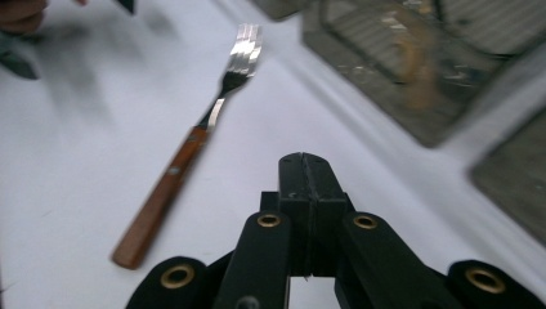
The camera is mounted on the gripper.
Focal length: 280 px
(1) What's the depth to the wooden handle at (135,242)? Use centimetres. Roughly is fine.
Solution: Approximately 16cm.
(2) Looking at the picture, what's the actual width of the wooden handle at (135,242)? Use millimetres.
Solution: The wooden handle at (135,242): about 14mm.
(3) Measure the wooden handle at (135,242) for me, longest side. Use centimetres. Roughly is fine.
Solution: That's around 10cm.
